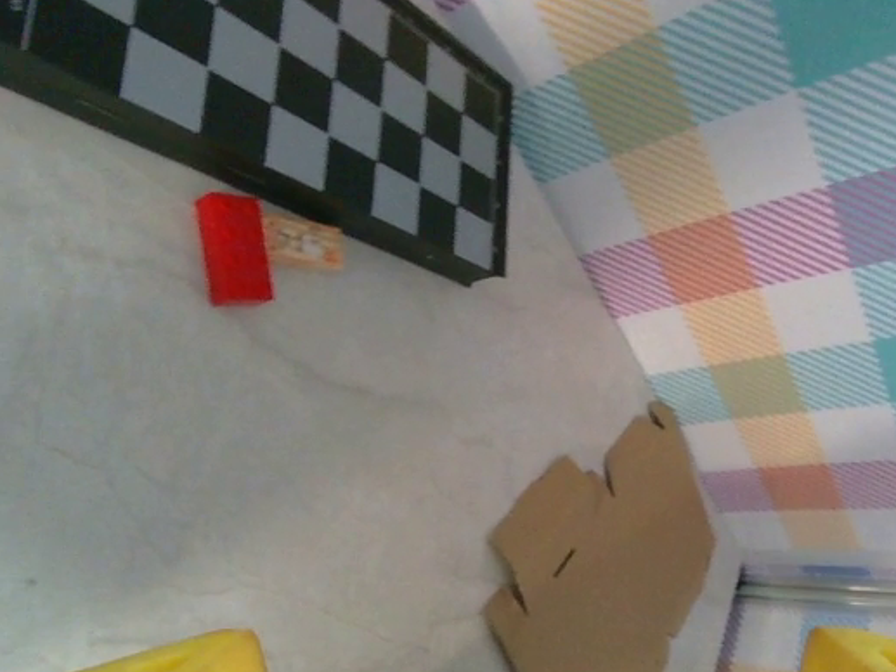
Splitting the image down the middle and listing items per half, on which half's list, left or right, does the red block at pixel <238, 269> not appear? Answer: Right
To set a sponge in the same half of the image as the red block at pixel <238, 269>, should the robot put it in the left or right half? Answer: Left
